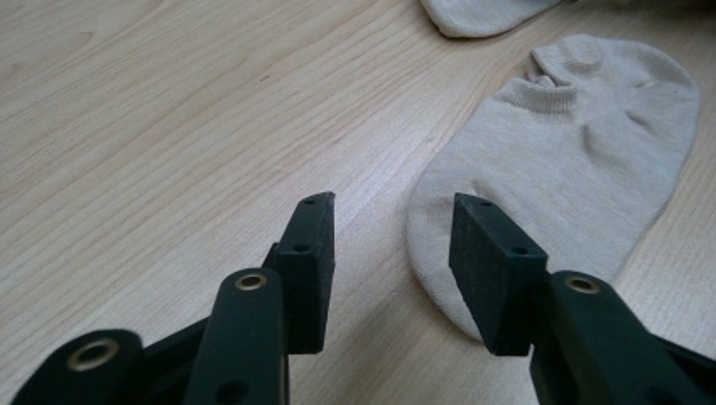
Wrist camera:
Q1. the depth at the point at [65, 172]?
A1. I'd say 0.169 m.

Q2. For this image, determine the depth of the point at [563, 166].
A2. About 0.160 m.

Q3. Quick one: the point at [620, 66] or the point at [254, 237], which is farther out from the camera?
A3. The point at [620, 66] is the farther one.

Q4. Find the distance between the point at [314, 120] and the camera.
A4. It's about 0.183 m away.

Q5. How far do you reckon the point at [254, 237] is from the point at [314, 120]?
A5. That's roughly 0.067 m.

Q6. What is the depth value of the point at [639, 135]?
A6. It's roughly 0.162 m from the lens.

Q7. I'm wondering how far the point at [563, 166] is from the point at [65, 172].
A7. Roughly 0.226 m.

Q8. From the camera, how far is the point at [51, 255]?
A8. Depth: 0.147 m.

